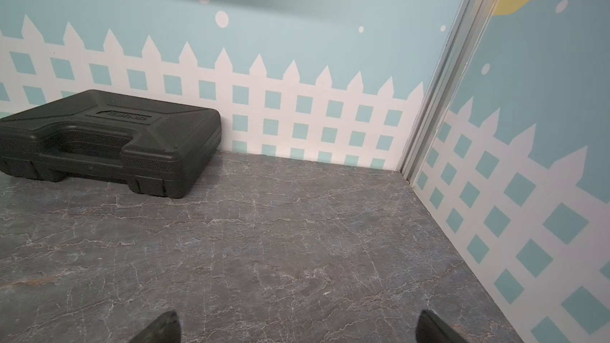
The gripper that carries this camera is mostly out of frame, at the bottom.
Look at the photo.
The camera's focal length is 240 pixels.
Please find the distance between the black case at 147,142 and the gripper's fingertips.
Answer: 30.4 cm.
